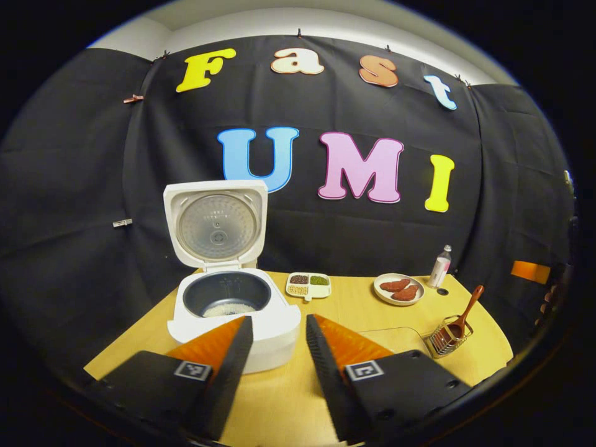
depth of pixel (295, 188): 29.5 inches
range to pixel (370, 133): 27.1 inches
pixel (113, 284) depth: 22.6 inches
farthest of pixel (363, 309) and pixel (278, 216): Pixel (278, 216)
